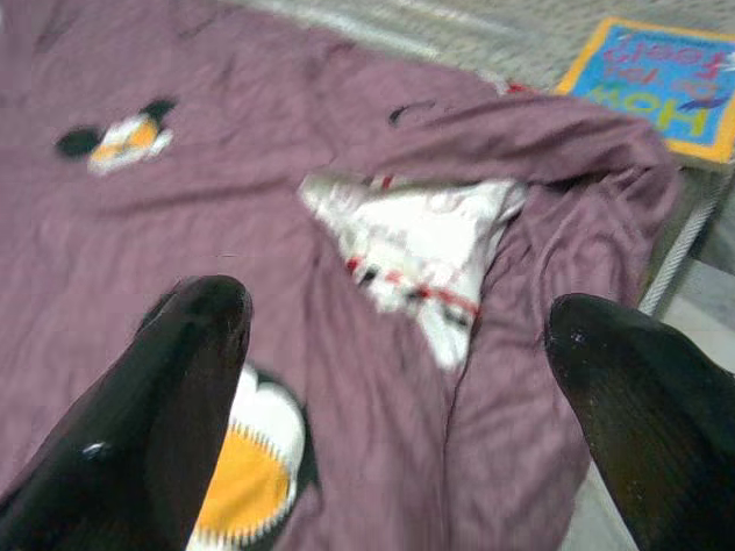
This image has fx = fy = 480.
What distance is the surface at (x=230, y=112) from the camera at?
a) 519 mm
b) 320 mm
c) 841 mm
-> a) 519 mm
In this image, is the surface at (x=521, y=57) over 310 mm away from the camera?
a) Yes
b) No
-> a) Yes
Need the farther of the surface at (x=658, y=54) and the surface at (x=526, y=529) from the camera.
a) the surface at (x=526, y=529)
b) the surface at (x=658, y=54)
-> b) the surface at (x=658, y=54)
